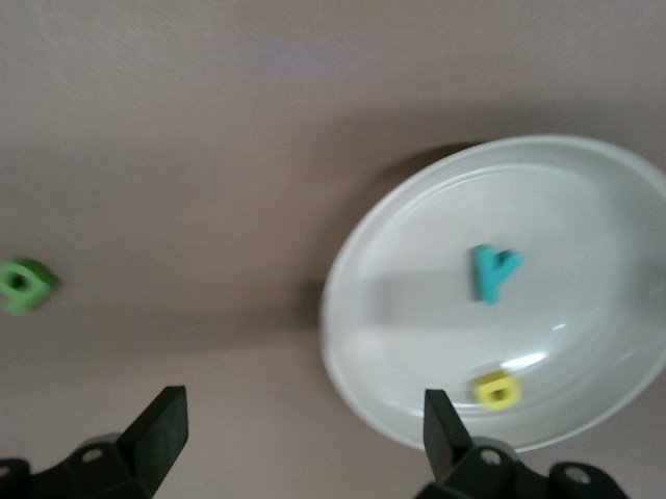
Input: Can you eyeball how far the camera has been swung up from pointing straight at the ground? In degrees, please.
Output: 22 degrees
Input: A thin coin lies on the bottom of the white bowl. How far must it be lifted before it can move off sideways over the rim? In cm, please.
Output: 2 centimetres
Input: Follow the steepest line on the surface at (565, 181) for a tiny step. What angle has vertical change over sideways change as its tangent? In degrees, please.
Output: 23 degrees
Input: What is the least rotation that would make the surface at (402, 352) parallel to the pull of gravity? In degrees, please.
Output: 82 degrees
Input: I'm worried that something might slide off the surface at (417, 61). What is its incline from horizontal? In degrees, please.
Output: 0 degrees
